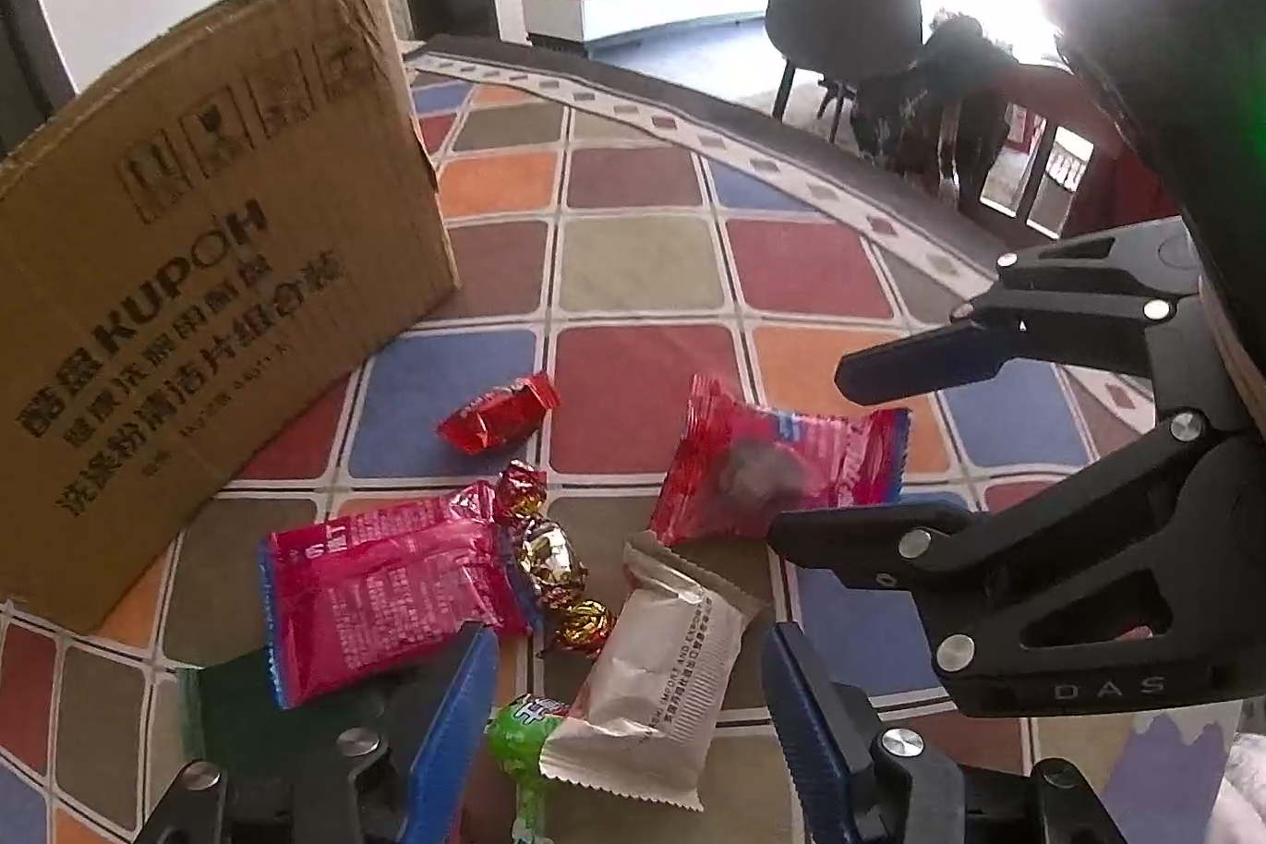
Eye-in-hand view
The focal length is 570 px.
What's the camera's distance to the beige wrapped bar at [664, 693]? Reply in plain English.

From the lens, the beige wrapped bar at [664, 693] is about 12.2 cm away.

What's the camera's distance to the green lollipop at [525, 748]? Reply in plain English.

From the lens, the green lollipop at [525, 748] is about 12.4 cm away.

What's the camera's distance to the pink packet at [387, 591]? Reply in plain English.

From the lens, the pink packet at [387, 591] is about 14.5 cm away.

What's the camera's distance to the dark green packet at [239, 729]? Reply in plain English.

From the lens, the dark green packet at [239, 729] is about 13.4 cm away.

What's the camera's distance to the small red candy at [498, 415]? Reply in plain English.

From the lens, the small red candy at [498, 415] is about 17.9 cm away.

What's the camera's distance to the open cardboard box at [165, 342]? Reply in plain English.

From the lens, the open cardboard box at [165, 342] is about 12.8 cm away.

